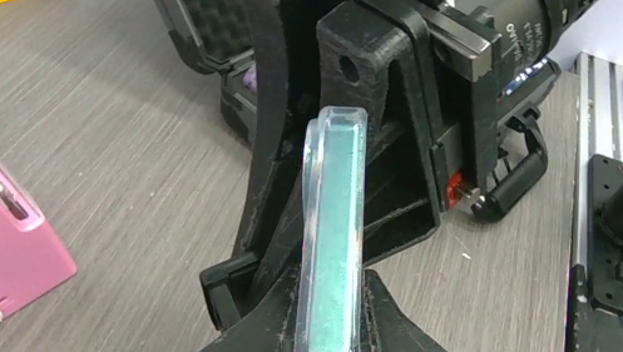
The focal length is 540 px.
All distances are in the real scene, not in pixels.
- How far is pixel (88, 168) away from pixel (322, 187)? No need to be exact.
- The 3D distance between pixel (88, 168) and pixel (322, 187) comes to 42 cm.
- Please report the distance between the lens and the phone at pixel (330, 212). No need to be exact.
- The depth at the phone at pixel (330, 212) is 11 cm.
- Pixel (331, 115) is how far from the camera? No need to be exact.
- The depth at pixel (331, 115) is 12 cm.
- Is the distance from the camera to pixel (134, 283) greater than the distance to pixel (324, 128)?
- Yes
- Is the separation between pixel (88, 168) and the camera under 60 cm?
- Yes
